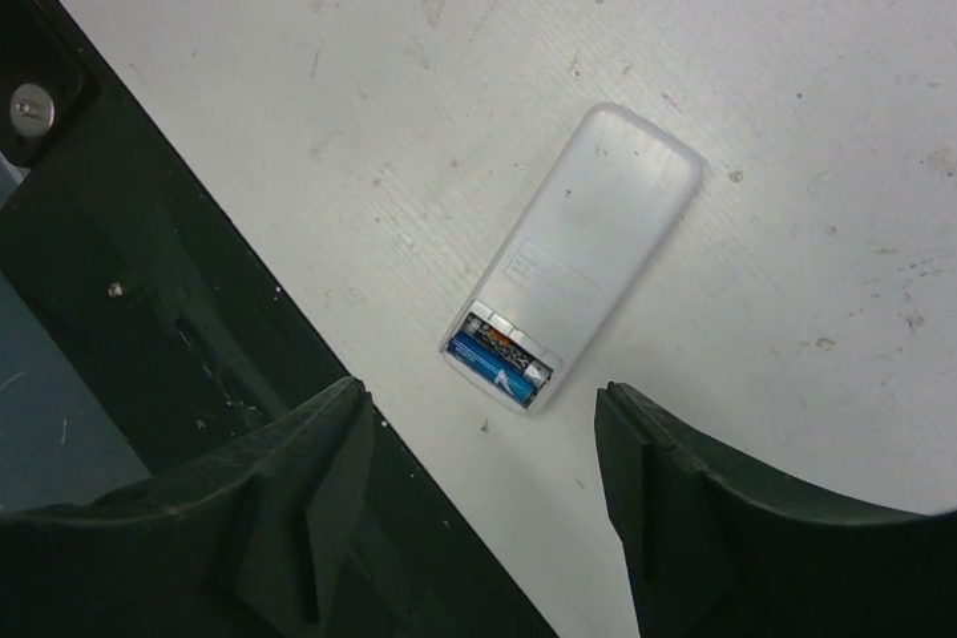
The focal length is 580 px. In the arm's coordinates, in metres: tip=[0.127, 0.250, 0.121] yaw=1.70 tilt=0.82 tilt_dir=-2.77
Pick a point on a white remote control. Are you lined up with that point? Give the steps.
White remote control: at (593, 225)
Where the gripper would land if lowered vertically: (545, 343)
Error right in the image: about 0.019 m
Error up in the image: about 0.049 m
Image right, in the arm's axes = (cos(yaw), sin(yaw)) = (cos(1.70), sin(1.70)) = (-0.129, 0.992)
Image up, in the arm's axes = (-sin(yaw), cos(yaw)) = (-0.992, -0.129)
Move = error right * image right + error up * image up = 0.019 * (-0.129, 0.992) + 0.049 * (-0.992, -0.129) = (-0.051, 0.013) m
Goal = tip + move = (0.127, 0.250) + (-0.051, 0.013) = (0.076, 0.263) m
Length of the move = sqrt((-0.051)^2 + 0.013^2) = 0.053 m
Lined up (within 0.02 m)? 0.053 >= 0.02, so no
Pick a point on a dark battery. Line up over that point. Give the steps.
Dark battery: at (516, 348)
Where the gripper would land if lowered vertically: (545, 343)
Error right in the image: about -0.014 m
Error up in the image: about -0.003 m
Image right, in the arm's axes = (cos(yaw), sin(yaw)) = (cos(1.70), sin(1.70)) = (-0.129, 0.992)
Image up, in the arm's axes = (-sin(yaw), cos(yaw)) = (-0.992, -0.129)
Move = error right * image right + error up * image up = -0.014 * (-0.129, 0.992) + (-0.003) * (-0.992, -0.129) = (0.005, -0.014) m
Goal = tip + move = (0.127, 0.250) + (0.005, -0.014) = (0.132, 0.236) m
Length of the move = sqrt(0.005^2 + (-0.014)^2) = 0.015 m
Already lined up (within 0.02 m)? 0.015 < 0.02, so yes
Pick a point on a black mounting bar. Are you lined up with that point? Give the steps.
Black mounting bar: at (188, 331)
Where the gripper would land if lowered vertically: (545, 343)
Error right in the image: about -0.196 m
Error up in the image: about -0.001 m
Image right, in the arm's axes = (cos(yaw), sin(yaw)) = (cos(1.70), sin(1.70)) = (-0.129, 0.992)
Image up, in the arm's axes = (-sin(yaw), cos(yaw)) = (-0.992, -0.129)
Move = error right * image right + error up * image up = -0.196 * (-0.129, 0.992) + (-0.001) * (-0.992, -0.129) = (0.026, -0.194) m
Goal = tip + move = (0.127, 0.250) + (0.026, -0.194) = (0.153, 0.056) m
Length of the move = sqrt(0.026^2 + (-0.194)^2) = 0.196 m
Lined up (within 0.02 m)? 0.196 >= 0.02, so no
